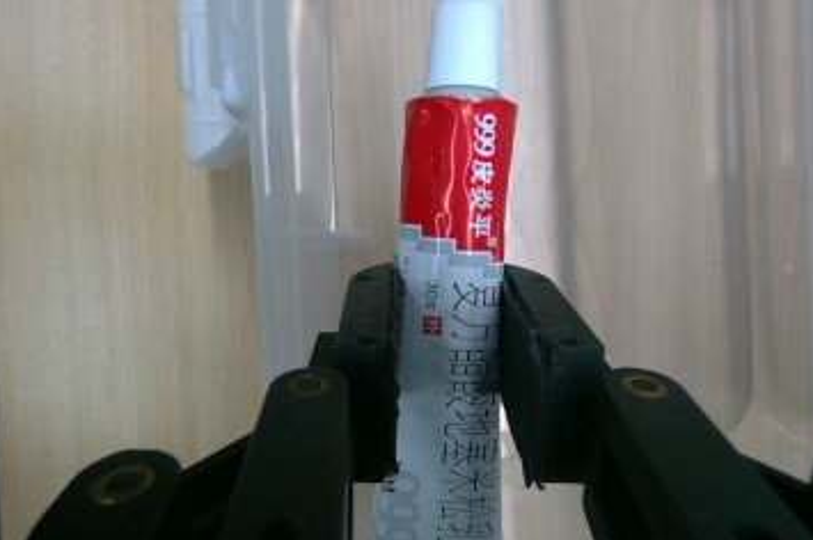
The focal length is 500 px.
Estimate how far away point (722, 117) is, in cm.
21.3
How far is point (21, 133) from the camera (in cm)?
20.7
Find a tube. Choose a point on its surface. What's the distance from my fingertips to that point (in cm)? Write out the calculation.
Where the fingertips would meet: at (441, 303), depth ≈ 11.2 cm
Tube: at (438, 499), depth ≈ 9.6 cm
Forward = object depth - fingertip depth = 9.6 - 11.2 = -1.6 cm
Right of the fingertips ≈ -0.2 cm
Down from the fingertips ≈ 3.7 cm
Distance = sqrt(forward^2 + right^2 + down^2) = sqrt((-1.6)^2 + (-0.2)^2 + 3.7^2) = 4.0 cm
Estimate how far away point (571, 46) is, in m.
0.211
